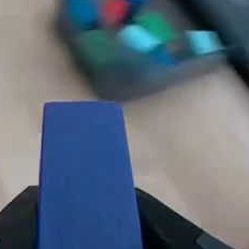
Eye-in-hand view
Depth ordering question: the surface at x=7, y=14 in front of the long blue block near x=84, y=202 relative to the camera? Yes or no?
No.
From where the camera is, is the surface at x=60, y=138 the more distant one compared to the surface at x=228, y=97? Yes or no?
No.
Depth check: is the surface at x=58, y=68 in front of the surface at x=147, y=234 from the camera's point of view? Yes or no?
No.
